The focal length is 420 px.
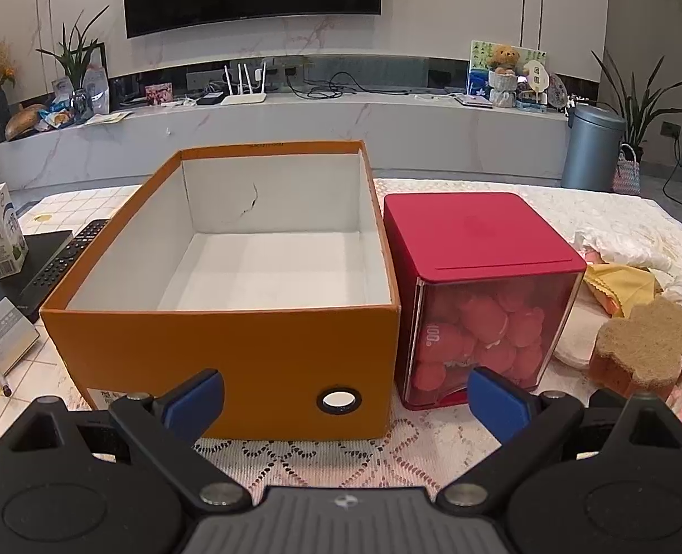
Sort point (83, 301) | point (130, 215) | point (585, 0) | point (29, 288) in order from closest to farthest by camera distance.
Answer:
point (83, 301) < point (130, 215) < point (29, 288) < point (585, 0)

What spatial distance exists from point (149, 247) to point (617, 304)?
45.6cm

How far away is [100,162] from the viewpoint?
1.797 metres

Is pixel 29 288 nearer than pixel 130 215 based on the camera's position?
No

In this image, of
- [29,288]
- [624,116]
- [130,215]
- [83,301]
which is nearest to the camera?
[83,301]

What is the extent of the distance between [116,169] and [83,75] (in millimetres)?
560

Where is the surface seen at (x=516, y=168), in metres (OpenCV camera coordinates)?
(0.810, -0.498, 1.757)

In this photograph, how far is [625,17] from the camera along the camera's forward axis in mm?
1453

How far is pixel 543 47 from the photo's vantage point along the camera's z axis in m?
1.634

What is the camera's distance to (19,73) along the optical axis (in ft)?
5.492

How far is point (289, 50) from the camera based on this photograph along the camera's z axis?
1.735m

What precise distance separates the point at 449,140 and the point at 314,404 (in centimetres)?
168.9

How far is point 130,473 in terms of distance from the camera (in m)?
0.062

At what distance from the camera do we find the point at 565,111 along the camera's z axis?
5.584 feet

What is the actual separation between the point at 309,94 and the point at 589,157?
1.278 metres

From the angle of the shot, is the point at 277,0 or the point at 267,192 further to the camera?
the point at 277,0

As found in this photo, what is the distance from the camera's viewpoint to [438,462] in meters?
0.253

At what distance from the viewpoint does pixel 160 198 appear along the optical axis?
0.391 meters

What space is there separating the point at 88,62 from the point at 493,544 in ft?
7.716

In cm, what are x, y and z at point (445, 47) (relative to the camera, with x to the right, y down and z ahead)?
(48.6, -107.2, 169.1)

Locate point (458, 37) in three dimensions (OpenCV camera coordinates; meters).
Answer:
(0.545, -1.117, 1.657)

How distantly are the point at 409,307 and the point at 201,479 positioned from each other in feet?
0.668
